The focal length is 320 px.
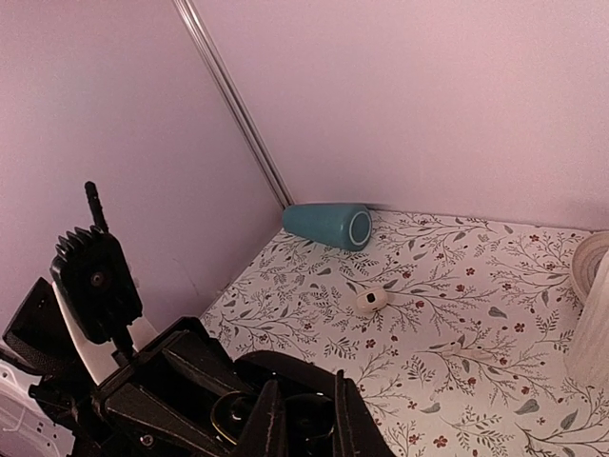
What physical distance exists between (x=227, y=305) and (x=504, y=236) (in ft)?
1.955

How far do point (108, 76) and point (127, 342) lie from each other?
0.630m

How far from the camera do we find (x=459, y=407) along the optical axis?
347mm

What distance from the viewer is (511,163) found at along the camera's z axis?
1.574 ft

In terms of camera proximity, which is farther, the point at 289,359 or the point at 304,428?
the point at 289,359

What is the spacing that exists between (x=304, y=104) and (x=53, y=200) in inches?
22.10

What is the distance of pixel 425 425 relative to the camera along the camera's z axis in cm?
34.8

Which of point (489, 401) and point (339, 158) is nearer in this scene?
point (489, 401)

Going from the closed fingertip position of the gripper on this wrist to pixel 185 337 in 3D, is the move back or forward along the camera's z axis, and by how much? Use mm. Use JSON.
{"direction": "forward", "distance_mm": 72}

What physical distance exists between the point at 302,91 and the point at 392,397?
600 millimetres

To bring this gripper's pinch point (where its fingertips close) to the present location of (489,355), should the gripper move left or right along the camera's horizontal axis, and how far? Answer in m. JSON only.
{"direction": "right", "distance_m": 0.257}

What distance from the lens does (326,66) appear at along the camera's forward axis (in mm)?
578

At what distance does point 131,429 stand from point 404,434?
35.7 centimetres

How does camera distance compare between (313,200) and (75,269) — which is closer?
(75,269)

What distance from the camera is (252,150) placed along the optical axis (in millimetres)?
853

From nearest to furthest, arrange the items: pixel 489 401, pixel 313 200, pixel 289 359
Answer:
pixel 289 359
pixel 489 401
pixel 313 200

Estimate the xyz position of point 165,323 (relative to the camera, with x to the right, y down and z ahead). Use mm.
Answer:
(-335, 229, 702)

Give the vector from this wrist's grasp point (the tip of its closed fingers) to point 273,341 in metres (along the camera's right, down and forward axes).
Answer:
(-0.060, 0.158, 0.478)

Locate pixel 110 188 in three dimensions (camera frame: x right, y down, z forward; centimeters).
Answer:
(-40.3, -8.0, 58.6)

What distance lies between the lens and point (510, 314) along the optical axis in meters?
0.413

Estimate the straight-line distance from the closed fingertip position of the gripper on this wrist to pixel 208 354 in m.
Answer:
0.081

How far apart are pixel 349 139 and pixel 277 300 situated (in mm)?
369

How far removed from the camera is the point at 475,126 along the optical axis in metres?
0.483

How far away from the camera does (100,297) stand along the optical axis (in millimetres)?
130

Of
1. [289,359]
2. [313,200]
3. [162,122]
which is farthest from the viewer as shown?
[313,200]

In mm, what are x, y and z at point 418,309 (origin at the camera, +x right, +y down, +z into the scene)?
(185, 136, 500)

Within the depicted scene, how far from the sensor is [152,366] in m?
0.149
